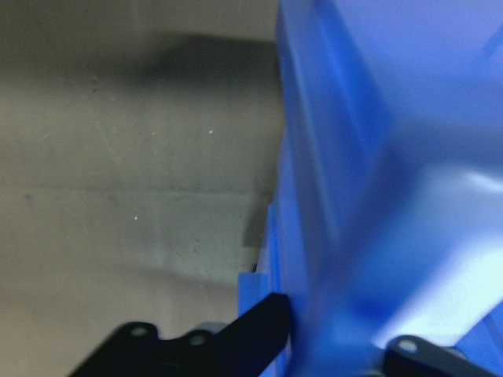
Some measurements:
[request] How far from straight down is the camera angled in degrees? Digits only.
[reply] 25
